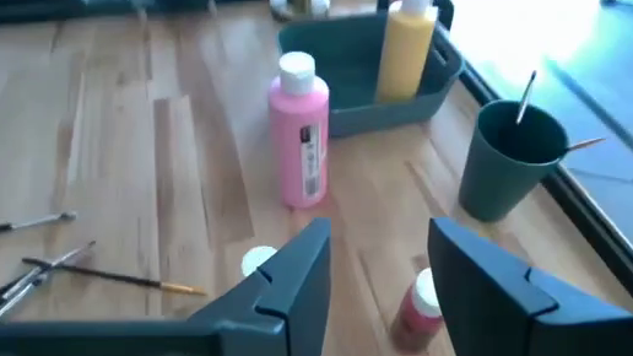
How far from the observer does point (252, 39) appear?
23.53 inches

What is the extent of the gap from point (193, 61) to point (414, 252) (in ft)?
1.302

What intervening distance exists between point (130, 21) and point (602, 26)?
2.637m

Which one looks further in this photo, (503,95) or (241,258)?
(503,95)

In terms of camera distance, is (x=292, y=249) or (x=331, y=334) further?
(x=331, y=334)

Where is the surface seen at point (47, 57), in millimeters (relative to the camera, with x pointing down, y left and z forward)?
(-166, 367, 563)

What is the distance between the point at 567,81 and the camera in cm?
187.8

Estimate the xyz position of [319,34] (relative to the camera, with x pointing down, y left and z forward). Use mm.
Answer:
(-182, -5, 498)

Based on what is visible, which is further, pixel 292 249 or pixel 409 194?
pixel 409 194

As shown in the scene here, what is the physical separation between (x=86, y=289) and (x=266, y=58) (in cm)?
36.1

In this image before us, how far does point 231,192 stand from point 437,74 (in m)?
0.286

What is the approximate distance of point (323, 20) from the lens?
486 mm

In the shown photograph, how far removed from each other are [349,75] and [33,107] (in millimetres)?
391

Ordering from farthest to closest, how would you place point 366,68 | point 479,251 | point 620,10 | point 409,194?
point 620,10 > point 366,68 > point 409,194 > point 479,251

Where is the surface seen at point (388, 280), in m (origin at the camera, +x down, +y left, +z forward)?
(0.093, -0.066, 0.362)

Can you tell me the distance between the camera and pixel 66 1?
1.994 feet

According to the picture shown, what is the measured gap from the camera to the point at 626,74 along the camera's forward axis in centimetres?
192.4

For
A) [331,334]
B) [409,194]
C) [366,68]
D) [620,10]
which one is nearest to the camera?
[331,334]

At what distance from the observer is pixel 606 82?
1.881m

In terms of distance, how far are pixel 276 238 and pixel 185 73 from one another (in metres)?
0.288

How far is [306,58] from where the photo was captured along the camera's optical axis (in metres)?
0.301

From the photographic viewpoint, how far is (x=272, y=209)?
411mm

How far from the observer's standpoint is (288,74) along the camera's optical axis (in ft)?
0.962
